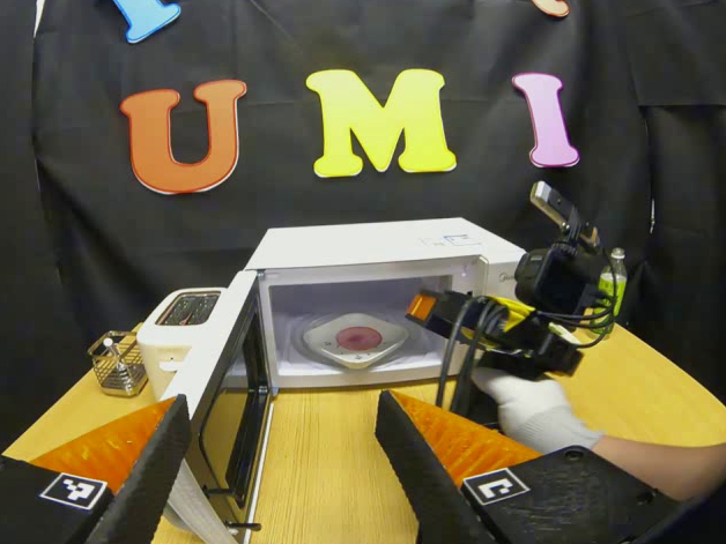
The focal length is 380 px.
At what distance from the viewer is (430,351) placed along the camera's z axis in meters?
0.649

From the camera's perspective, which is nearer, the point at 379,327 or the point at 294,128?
the point at 379,327

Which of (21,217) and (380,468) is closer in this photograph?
(380,468)

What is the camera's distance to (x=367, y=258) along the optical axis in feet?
1.675

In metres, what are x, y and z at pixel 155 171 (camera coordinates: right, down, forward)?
(-0.486, -0.270, 0.744)

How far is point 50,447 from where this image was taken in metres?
0.342

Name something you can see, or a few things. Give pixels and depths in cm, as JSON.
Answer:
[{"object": "open microwave", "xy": [364, 308], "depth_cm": 75.7}]

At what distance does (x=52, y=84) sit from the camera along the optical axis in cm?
56.0

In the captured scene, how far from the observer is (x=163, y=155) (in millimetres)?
740

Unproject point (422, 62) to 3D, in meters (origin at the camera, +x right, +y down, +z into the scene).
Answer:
(0.183, -0.604, 0.811)

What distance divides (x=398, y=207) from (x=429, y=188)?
0.097 meters

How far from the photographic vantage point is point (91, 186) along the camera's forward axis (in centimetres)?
69.5

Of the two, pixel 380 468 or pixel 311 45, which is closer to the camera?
pixel 380 468

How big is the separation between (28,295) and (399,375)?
859mm

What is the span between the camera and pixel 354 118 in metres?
0.825

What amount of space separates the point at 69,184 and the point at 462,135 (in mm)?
1010

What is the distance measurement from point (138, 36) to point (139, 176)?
44.3 cm

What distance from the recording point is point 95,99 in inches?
25.09
